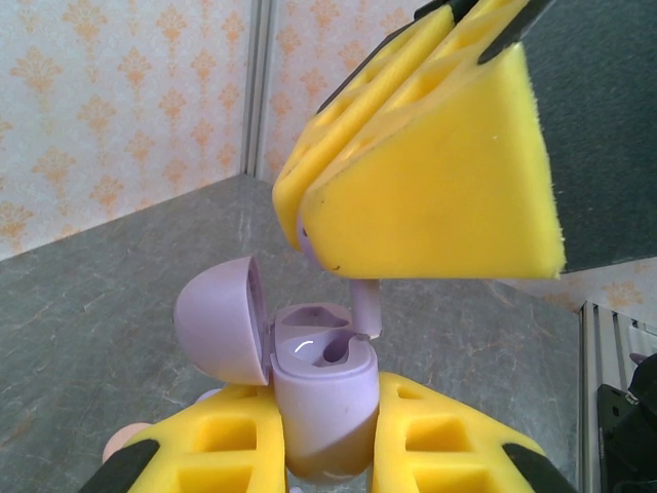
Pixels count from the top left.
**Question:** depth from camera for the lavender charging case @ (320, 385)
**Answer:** 6.7 centimeters

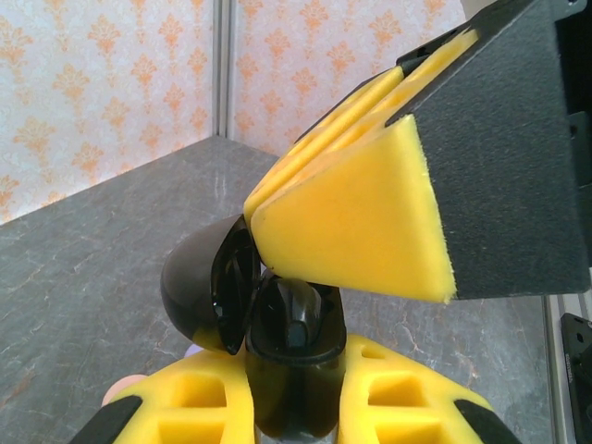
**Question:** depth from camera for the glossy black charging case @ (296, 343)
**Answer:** 6.4 centimeters

